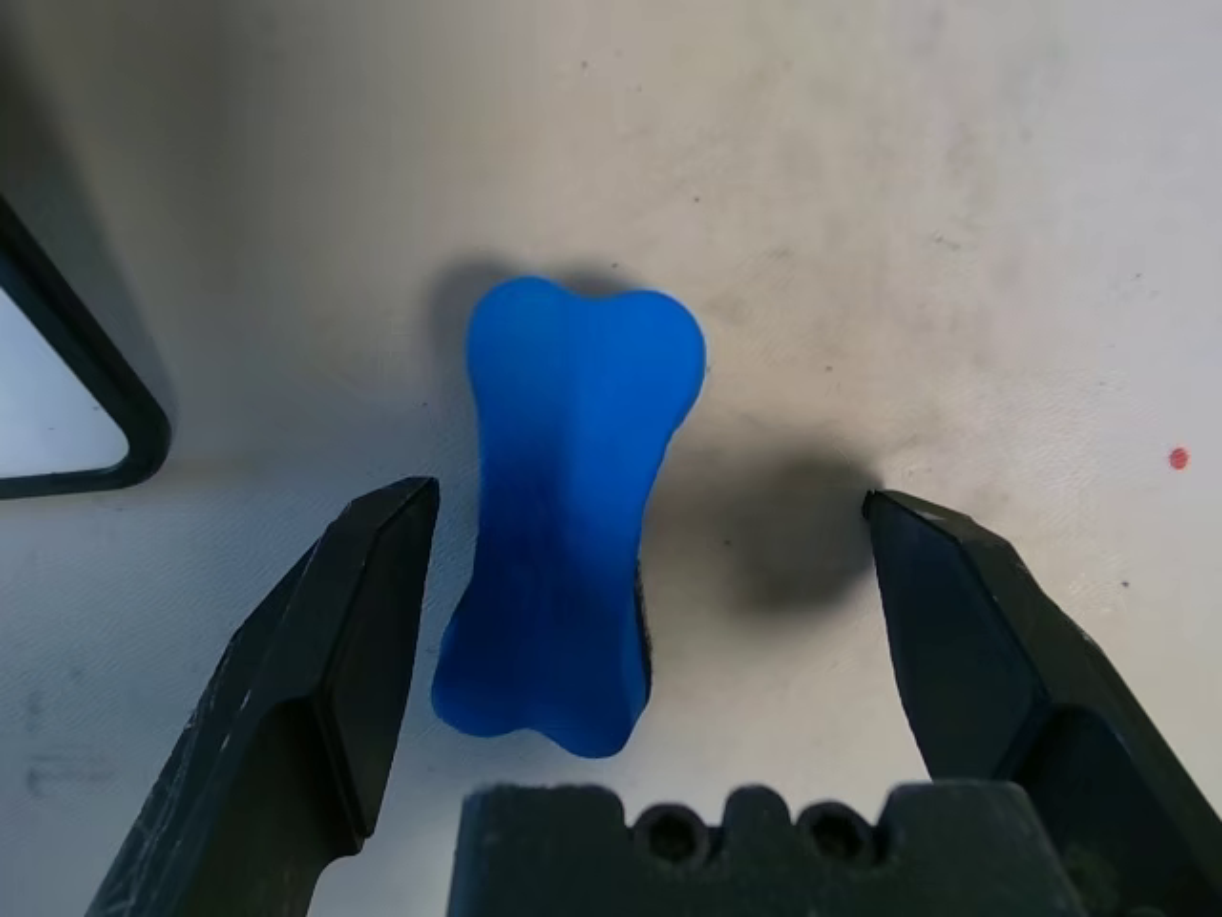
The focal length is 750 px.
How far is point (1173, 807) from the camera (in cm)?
6.6
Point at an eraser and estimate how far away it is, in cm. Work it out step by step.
Position in the image: (568, 512)
Opposite edges: (538, 732), (592, 296)
Size in pixels = sqrt((592 - 538)^2 + (732 - 296)^2) = 439 px
True size: about 7.8 cm
Depth = focal length * true size / size in pixels = 750 * 7.8 / 439 = 13.3 cm
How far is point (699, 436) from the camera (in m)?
0.14
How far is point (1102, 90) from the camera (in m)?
0.13
